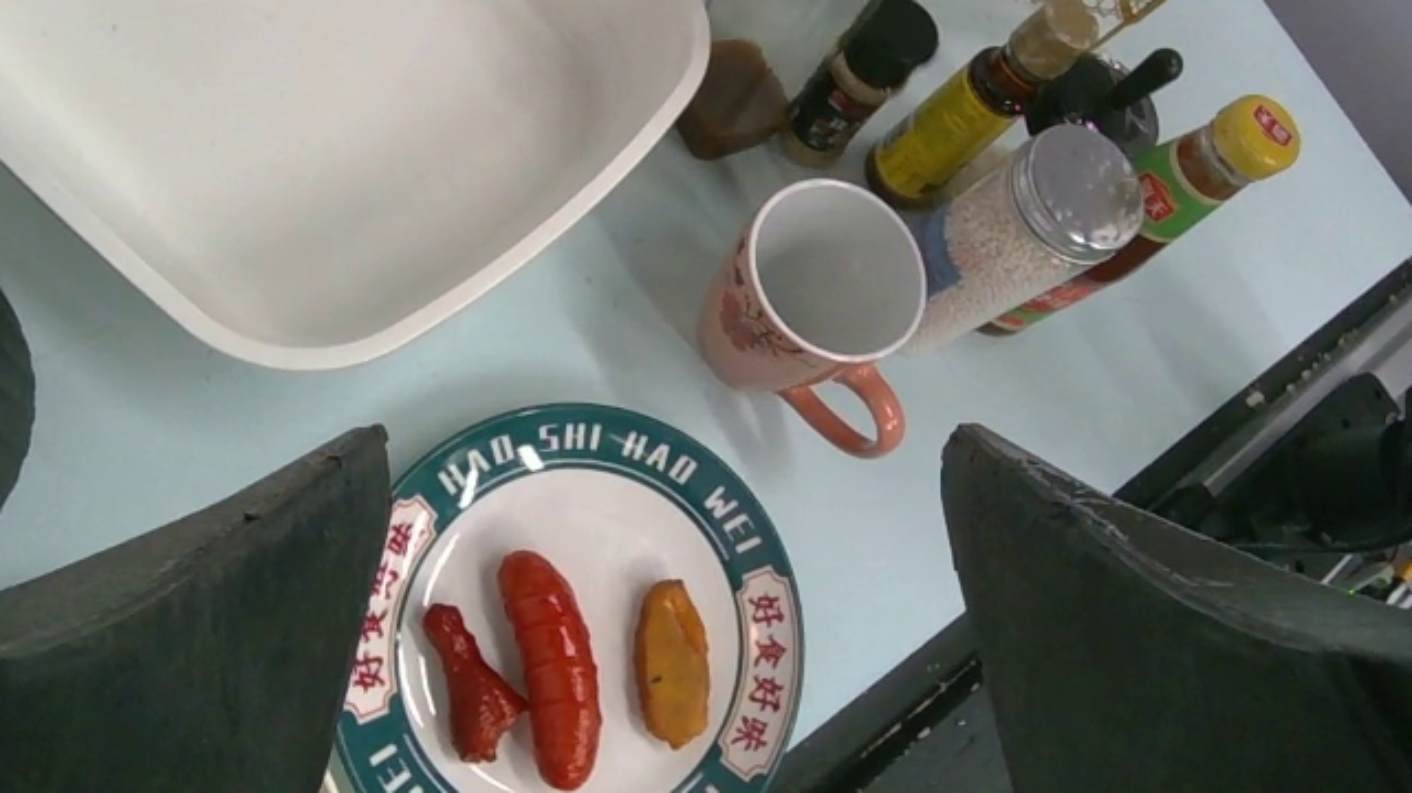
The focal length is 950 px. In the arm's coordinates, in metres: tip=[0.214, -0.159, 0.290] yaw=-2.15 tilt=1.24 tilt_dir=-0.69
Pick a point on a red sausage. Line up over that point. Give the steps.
Red sausage: at (540, 600)
Spot straight below the gripper: (479, 589)
Error right in the picture ~ 0.023 m
Error up in the picture ~ -0.005 m
Picture right, in the arm's axes = (cos(yaw), sin(yaw)) = (cos(-2.15), sin(-2.15)) = (-0.547, -0.837)
Picture up, in the arm's axes = (-sin(yaw), cos(yaw)) = (0.837, -0.547)
Move = error right * picture right + error up * picture up = 0.023 * (-0.547, -0.837) + (-0.005) * (0.837, -0.547) = (-0.017, -0.017) m
New position = tip + move = (0.214, -0.159) + (-0.017, -0.017) = (0.197, -0.176) m
Length of the move = sqrt((-0.017)**2 + (-0.017)**2) = 0.024 m
Lined up to begin with (within 0.02 m)? 0.024 >= 0.02, so no
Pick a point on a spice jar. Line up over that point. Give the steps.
Spice jar: at (1040, 223)
Spot straight below the gripper: (479, 589)
Error right in the picture ~ 0.204 m
Error up in the picture ~ 0.138 m
Picture right, in the arm's axes = (cos(yaw), sin(yaw)) = (cos(-2.15), sin(-2.15)) = (-0.547, -0.837)
Picture up, in the arm's axes = (-sin(yaw), cos(yaw)) = (0.837, -0.547)
Move = error right * picture right + error up * picture up = 0.204 * (-0.547, -0.837) + 0.138 * (0.837, -0.547) = (0.004, -0.246) m
New position = tip + move = (0.214, -0.159) + (0.004, -0.246) = (0.218, -0.405) m
Length of the move = sqrt(0.004**2 + (-0.246)**2) = 0.246 m
Lined up to begin with (within 0.02 m)? 0.246 >= 0.02, so no
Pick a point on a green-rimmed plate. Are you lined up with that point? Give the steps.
Green-rimmed plate: at (580, 483)
Spot straight below the gripper: (479, 589)
Error right in the picture ~ 0.041 m
Error up in the picture ~ 0.047 m
Picture right, in the arm's axes = (cos(yaw), sin(yaw)) = (cos(-2.15), sin(-2.15)) = (-0.547, -0.837)
Picture up, in the arm's axes = (-sin(yaw), cos(yaw)) = (0.837, -0.547)
Move = error right * picture right + error up * picture up = 0.041 * (-0.547, -0.837) + 0.047 * (0.837, -0.547) = (0.017, -0.060) m
New position = tip + move = (0.214, -0.159) + (0.017, -0.060) = (0.231, -0.219) m
Length of the move = sqrt(0.017**2 + (-0.060)**2) = 0.062 m
Lined up (within 0.02 m)? 0.062 >= 0.02, so no
